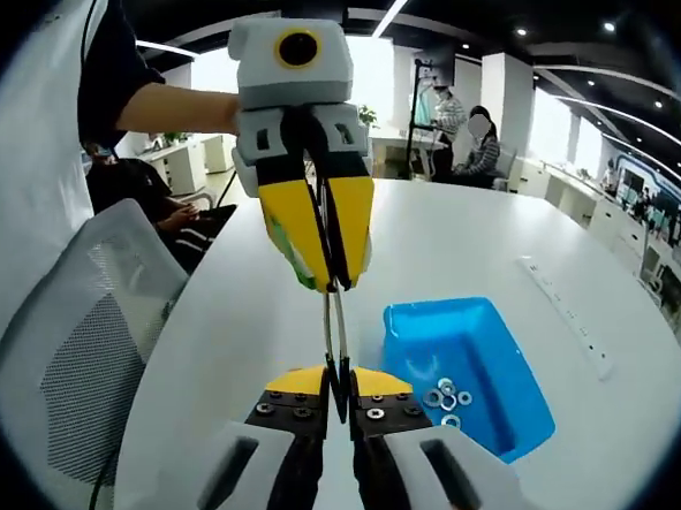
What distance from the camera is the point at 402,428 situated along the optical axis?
6.0 cm

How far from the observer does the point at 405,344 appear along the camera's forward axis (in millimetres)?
234

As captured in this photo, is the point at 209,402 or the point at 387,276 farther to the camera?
the point at 387,276

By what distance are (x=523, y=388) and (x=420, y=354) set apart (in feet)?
0.38

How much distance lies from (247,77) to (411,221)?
0.43 meters

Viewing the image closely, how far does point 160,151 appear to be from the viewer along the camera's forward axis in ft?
8.17

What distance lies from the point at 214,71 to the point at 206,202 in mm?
3847

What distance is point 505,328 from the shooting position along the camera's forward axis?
0.19 metres

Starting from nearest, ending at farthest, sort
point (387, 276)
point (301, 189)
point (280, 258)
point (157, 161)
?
point (301, 189)
point (387, 276)
point (280, 258)
point (157, 161)

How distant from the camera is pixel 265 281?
32.2 cm

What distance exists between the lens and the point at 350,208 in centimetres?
10.0

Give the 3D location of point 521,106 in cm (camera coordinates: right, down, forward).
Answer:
(296.9, -246.9, 260.0)

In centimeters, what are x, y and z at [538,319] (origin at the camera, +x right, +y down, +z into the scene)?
(28.6, 9.2, 25.6)

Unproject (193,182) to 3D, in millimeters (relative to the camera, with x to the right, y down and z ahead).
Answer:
(-1996, -991, 2762)

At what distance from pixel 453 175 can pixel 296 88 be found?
2.28 metres

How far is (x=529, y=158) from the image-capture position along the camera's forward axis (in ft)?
10.14

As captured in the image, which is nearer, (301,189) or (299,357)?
(301,189)

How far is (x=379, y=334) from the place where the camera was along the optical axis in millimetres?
253

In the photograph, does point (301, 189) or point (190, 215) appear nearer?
point (301, 189)

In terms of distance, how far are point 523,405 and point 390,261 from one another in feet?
0.90

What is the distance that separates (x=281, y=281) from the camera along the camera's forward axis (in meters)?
0.32

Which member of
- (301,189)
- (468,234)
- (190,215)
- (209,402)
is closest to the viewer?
(301,189)

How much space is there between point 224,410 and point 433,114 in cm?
203.7
